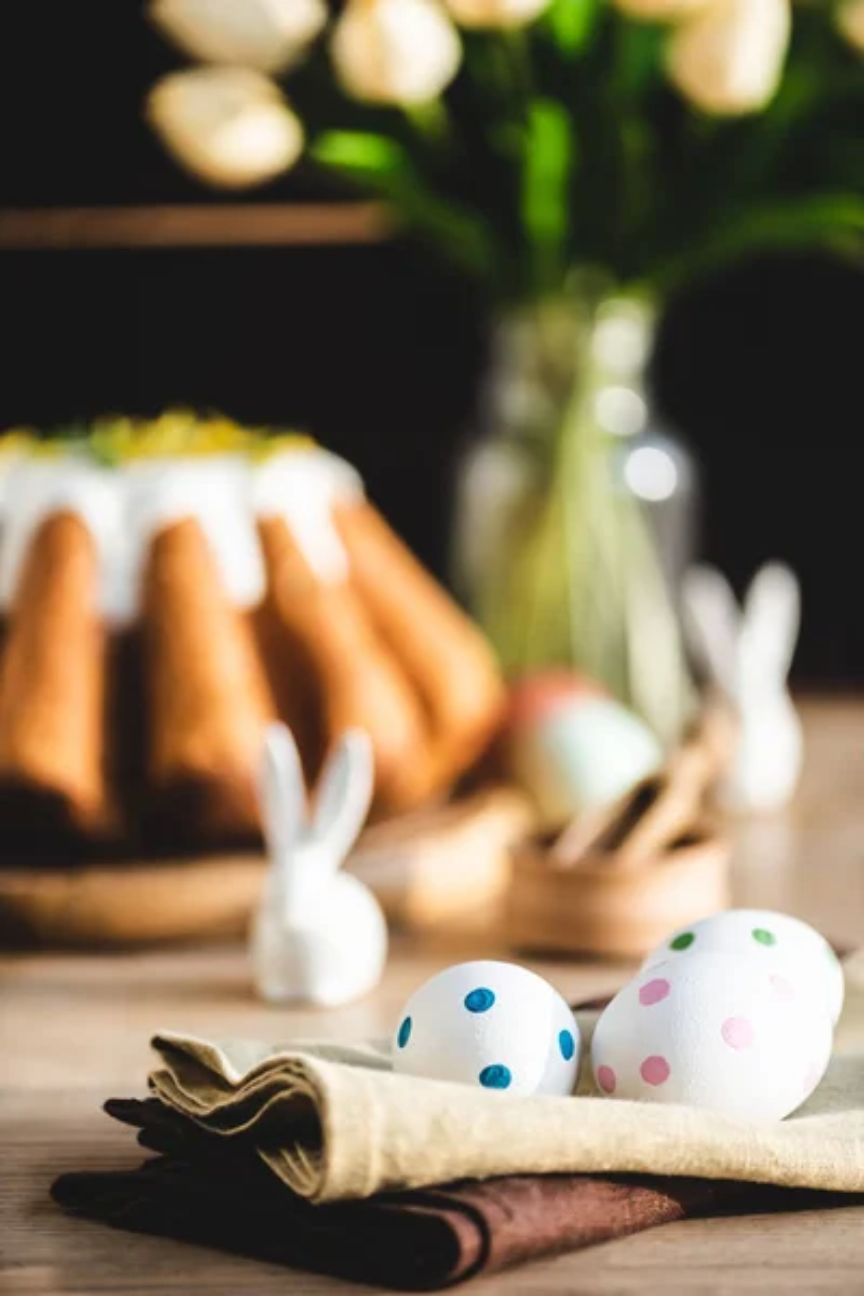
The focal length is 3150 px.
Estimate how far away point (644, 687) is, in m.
1.287
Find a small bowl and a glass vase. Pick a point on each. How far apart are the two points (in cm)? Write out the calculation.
Small bowl: at (614, 897), depth ≈ 95.1 cm
Glass vase: at (579, 506), depth ≈ 127.4 cm
Difference across the image ≈ 13.3 cm
Depth difference = 127.4 - 95.1 = 32.3 cm
Distance = √(difference across the image² + depth difference²) = √(13.3² + 32.3²) = 34.9 cm
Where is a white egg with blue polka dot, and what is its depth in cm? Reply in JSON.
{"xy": [489, 1031], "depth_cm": 74.4}
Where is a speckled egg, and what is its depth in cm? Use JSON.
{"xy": [713, 1040], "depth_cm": 74.0}
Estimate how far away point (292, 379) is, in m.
1.630
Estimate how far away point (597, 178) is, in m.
1.210
